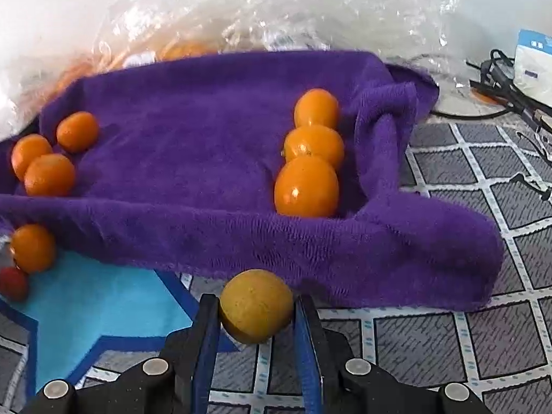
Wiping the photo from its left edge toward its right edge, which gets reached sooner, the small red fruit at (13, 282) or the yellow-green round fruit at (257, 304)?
the small red fruit
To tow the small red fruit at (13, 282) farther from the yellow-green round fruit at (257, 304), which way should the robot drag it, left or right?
left
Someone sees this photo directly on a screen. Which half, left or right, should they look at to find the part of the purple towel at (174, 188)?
left
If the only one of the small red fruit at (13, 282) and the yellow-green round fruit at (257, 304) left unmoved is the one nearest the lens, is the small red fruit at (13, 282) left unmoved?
no
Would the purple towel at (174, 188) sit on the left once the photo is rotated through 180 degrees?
no
